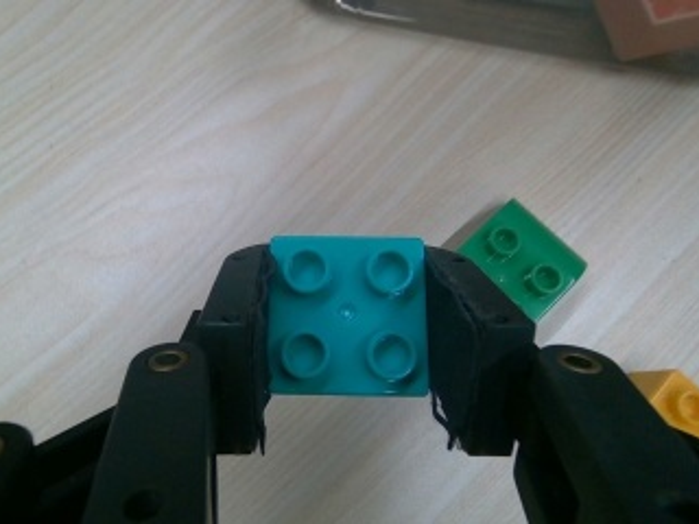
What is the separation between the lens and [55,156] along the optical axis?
0.172 m

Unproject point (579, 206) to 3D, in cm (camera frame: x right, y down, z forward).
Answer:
(8.3, -2.0, 18.0)

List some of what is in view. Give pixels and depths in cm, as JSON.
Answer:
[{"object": "teal brick", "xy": [346, 317], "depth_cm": 10.1}]

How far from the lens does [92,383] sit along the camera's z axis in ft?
0.494

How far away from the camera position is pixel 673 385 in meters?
0.144

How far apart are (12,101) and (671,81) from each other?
0.855 feet

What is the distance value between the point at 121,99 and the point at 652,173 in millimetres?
204

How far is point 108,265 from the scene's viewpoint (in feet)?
0.531

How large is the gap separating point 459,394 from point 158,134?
15.0cm

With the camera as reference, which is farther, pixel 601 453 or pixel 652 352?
pixel 652 352

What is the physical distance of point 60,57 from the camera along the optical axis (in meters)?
0.183

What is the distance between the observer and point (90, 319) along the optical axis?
0.156 m

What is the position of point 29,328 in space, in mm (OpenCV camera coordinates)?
(-111, 23, 154)

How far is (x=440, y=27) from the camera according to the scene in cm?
19.7

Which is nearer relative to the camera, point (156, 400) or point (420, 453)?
point (156, 400)

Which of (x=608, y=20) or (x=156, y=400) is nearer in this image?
(x=156, y=400)

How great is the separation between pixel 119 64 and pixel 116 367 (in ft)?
0.399

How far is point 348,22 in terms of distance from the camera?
7.70 inches
